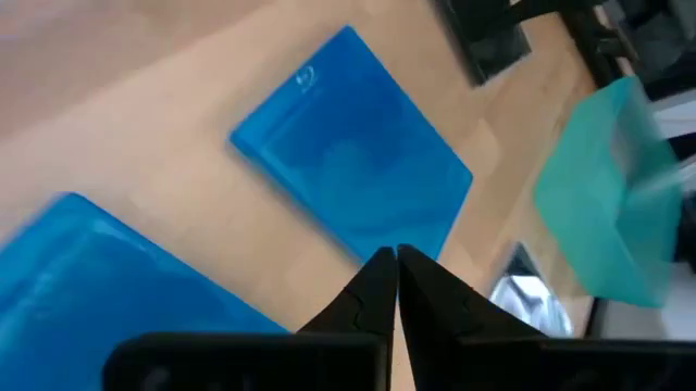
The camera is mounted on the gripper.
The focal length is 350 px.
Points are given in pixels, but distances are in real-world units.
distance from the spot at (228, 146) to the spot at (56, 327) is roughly 12.3 centimeters
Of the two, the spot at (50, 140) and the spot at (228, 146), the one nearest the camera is the spot at (50, 140).
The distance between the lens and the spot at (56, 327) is 15.1 centimeters.
